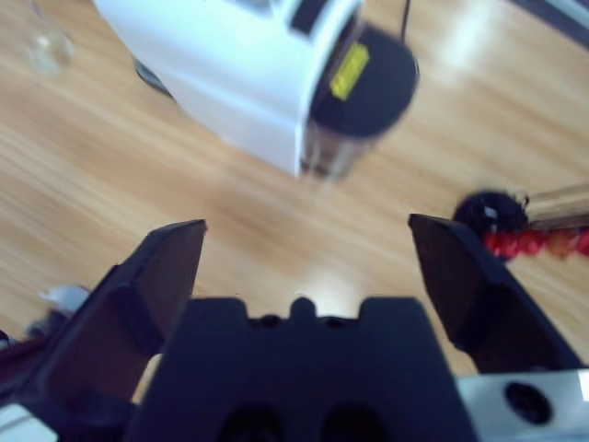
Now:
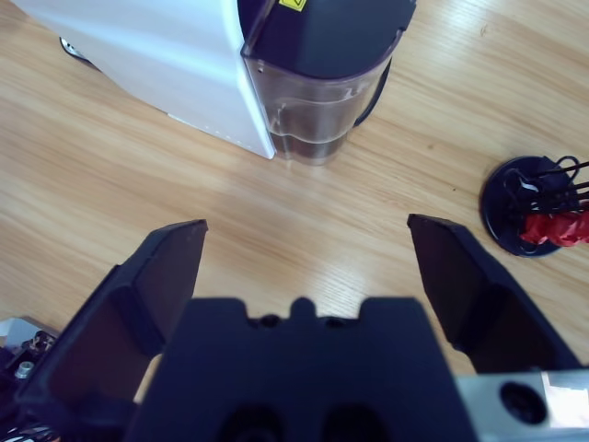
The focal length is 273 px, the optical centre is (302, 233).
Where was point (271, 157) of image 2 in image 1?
[296, 175]
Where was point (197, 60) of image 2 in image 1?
[270, 114]
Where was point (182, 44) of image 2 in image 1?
[264, 105]
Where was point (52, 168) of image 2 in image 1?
[118, 168]
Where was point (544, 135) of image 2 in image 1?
[505, 174]
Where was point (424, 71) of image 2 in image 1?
[417, 118]
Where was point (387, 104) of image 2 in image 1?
[387, 141]
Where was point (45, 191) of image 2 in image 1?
[110, 185]
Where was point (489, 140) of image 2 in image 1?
[462, 175]
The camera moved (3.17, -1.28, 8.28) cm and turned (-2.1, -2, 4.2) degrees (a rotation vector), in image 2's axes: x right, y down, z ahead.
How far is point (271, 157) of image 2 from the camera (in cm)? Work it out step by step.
Match in image 1: (296, 175)
Lens distortion: small
With the camera's turn undone = (296, 175) rotated by (2.1, 2, -4.2) degrees = (301, 165)
Shift in x = 301 - 271 = 30 px
Pixels from centre = 301 - 302 = -1 px
Depth = (focal length * move right - pixels from centre * move ahead) / shift = (273 * 3.17 - (-1) * 8.28) / 30 = (865.41 - (-8.28)) / 30 = 873.69 / 30 = 29.1 cm
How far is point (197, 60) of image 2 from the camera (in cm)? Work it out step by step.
Match in image 1: (270, 114)
Lens distortion: small
With the camera's turn undone = (270, 114) rotated by (2.1, 2, -4.2) degrees = (270, 105)
Shift in x = 270 - 197 = 73 px
Pixels from centre = 270 - 302 = -32 px
Depth = (focal length * move right - pixels from centre * move ahead) / shift = (273 * 3.17 - (-32) * 8.28) / 73 = (865.41 - (-264.96)) / 73 = 1130.37 / 73 = 15.5 cm
